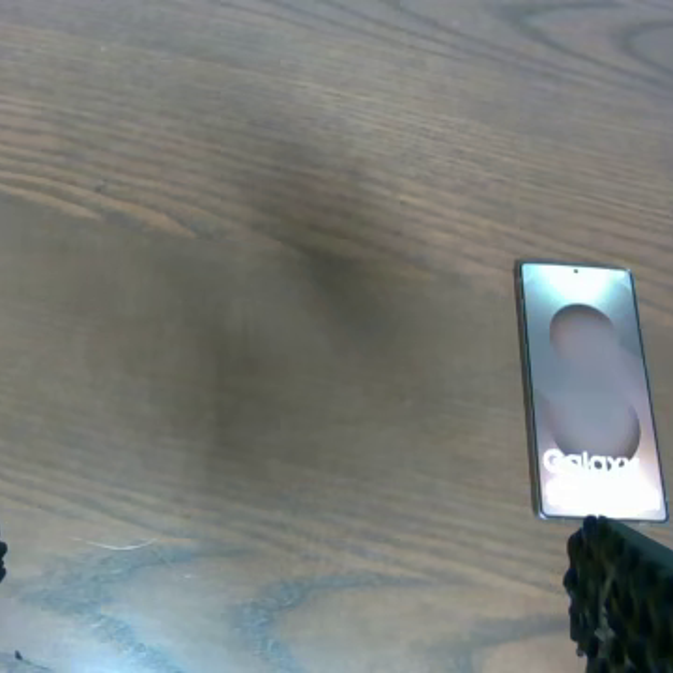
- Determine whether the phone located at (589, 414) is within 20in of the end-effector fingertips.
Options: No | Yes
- Yes
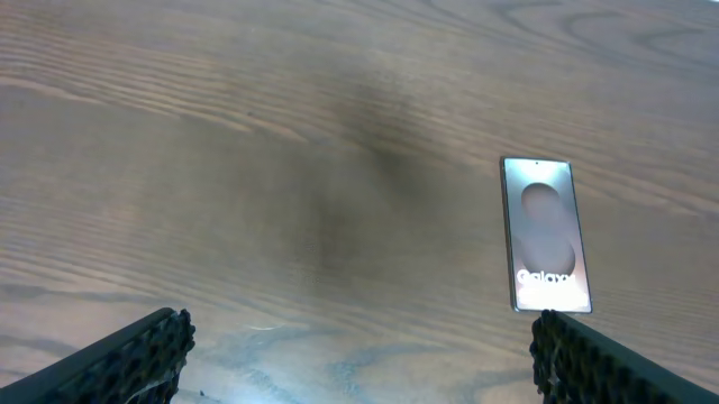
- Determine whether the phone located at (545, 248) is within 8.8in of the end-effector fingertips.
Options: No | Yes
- No
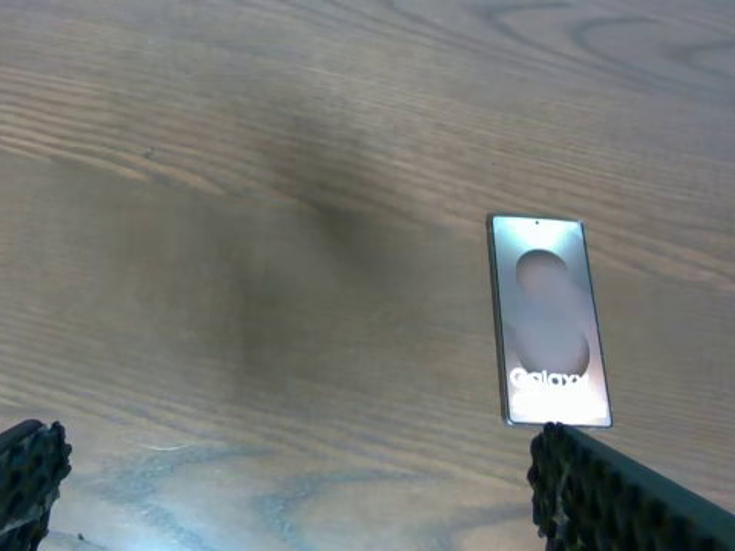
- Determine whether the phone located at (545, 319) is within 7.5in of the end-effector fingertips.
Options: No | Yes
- No
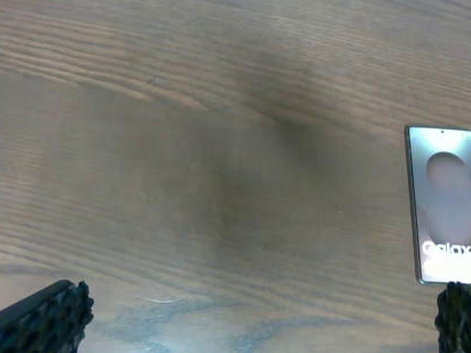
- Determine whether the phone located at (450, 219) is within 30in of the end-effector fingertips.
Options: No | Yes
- Yes
